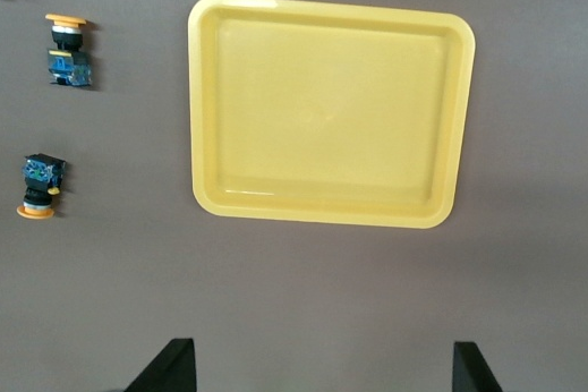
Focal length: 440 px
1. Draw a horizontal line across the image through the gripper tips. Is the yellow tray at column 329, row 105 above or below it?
In the image, the yellow tray at column 329, row 105 is above the gripper tips.
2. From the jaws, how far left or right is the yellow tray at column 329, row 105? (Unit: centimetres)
Close to 2.3 centimetres left.
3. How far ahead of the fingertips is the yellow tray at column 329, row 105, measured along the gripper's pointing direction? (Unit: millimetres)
About 409 millimetres along the axis.
